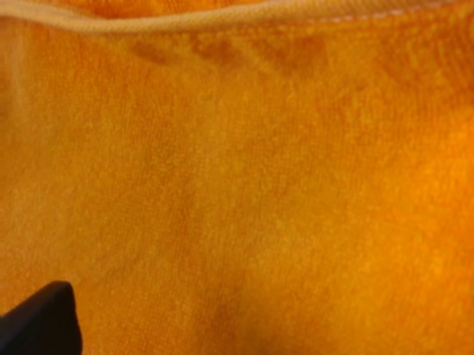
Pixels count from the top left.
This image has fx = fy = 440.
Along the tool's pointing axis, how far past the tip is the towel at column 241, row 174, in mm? roughly 30 millimetres
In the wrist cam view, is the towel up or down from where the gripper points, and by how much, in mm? up 23 millimetres
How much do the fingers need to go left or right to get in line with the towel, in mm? left 3 millimetres
